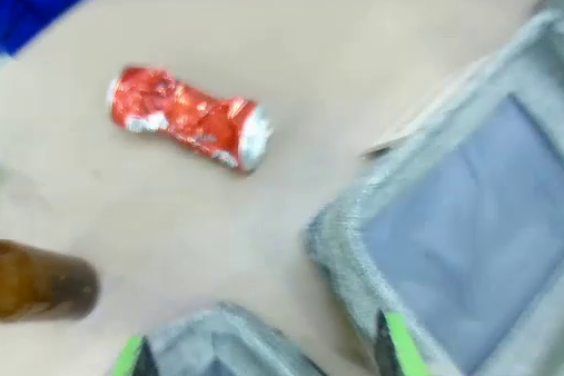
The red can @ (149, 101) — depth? 296 mm
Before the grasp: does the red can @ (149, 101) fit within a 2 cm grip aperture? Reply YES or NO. NO
